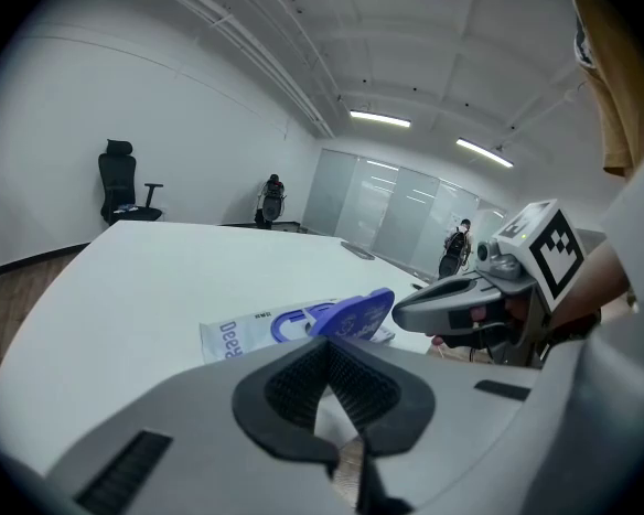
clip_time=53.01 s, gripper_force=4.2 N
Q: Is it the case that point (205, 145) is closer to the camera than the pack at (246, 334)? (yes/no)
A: no
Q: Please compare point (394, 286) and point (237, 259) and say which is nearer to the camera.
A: point (237, 259)
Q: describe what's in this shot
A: A gripper's view over a table in a bright room, with a purple object on a printed packet, a second hand-held gripper carrying a marker cube on the right, and office chairs in the background.
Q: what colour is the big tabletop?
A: The tabletop is white.
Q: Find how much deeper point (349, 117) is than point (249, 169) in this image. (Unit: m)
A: roughly 1.01m
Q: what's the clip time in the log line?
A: 53.01 s
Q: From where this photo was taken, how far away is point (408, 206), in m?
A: roughly 3.73m
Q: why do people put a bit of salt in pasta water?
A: It seasons the pasta as it cooks.
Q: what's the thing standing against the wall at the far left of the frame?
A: It's a black office chair with a headrest.
